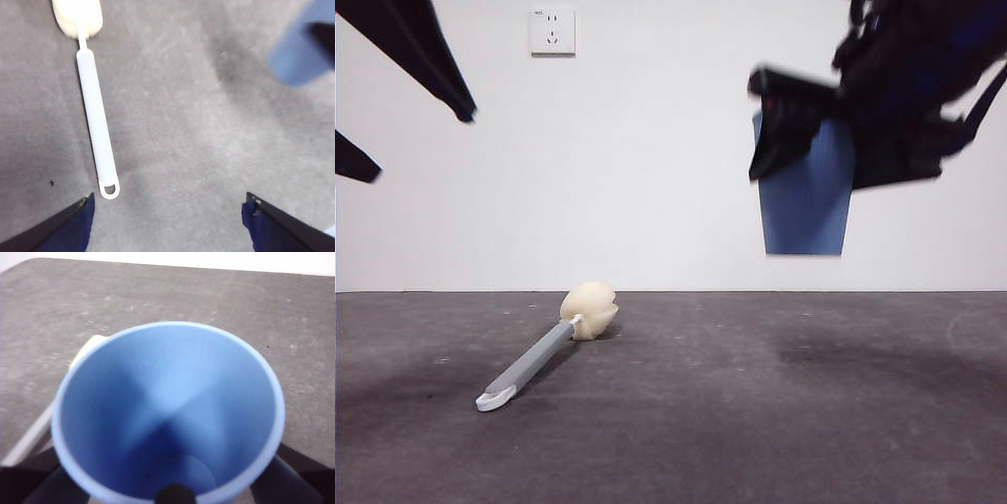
Question: gripper to the brush near (95,122): go left or go right?
Answer: left

Question: Give me the depth of the brush near (95,122).
Answer: 287 mm

